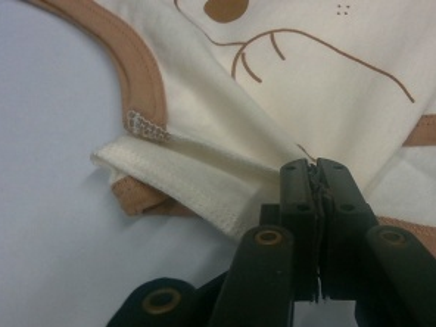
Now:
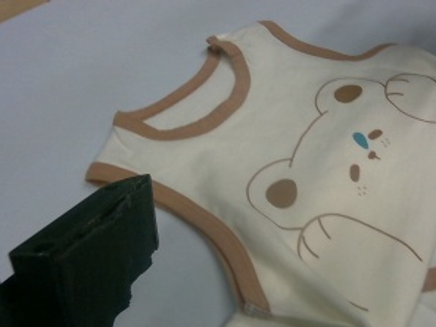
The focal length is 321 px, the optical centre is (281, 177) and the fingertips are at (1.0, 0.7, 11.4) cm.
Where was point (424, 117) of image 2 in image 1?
out of view
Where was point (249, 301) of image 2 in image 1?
[135, 109]
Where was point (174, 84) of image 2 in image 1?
out of view
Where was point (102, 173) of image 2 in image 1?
out of view
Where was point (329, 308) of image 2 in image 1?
[262, 144]
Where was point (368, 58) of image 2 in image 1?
out of view
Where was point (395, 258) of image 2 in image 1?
[374, 93]
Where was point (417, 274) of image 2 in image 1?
[404, 116]
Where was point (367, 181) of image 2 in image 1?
[353, 1]
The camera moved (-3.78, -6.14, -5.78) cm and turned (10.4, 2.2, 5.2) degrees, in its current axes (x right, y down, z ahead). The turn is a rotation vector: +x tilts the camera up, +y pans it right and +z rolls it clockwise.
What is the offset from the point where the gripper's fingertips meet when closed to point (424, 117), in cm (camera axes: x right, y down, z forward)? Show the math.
Same point in image 1: out of view, so can't triangulate
Depth ≈ 26.2 cm
Right of the camera = (x - centre x) * depth / focal length = (424 - 281) * 26.2 / 321 = 11.7 cm
Down from the camera = (y - centre y) * depth / focal length = (117 - 177) * 26.2 / 321 = -4.9 cm
From the fingertips = (right, down, depth) - fingertips = (11.7, -4.9, 26.2) - (1.0, 0.7, 11.4) = (10.7, -5.6, 14.8) cm
Between the fingers? no
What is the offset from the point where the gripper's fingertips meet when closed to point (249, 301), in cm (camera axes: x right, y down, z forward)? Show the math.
Same point in image 1: (135, 109)
Lens distortion: small
Corrected for the turn = (135, 109) rotated by (-10.4, -2.2, -5.2) degrees = (120, 181)
Shift in x = 120 - 249 = -129 px
Pixels from centre = 120 - 281 = -161 px
Depth = (focal length * move right - pixels from centre * move ahead) / shift = (321 * (-3.78) - (-161) * (-5.78)) / (-129) = (-1213.38 - 930.58) / (-129) = -2143.96 / (-129) = 16.6 cm
Right of the camera = (x - centre x) * depth / focal length = (249 - 281) * 16.6 / 321 = -1.7 cm
Down from the camera = (y - centre y) * depth / focal length = (301 - 177) * 16.6 / 321 = 6.4 cm
From the fingertips = (right, down, depth) - fingertips = (-1.7, 6.4, 16.6) - (1.0, 0.7, 11.4) = (-2.7, 5.7, 5.2) cm
Between the fingers? no
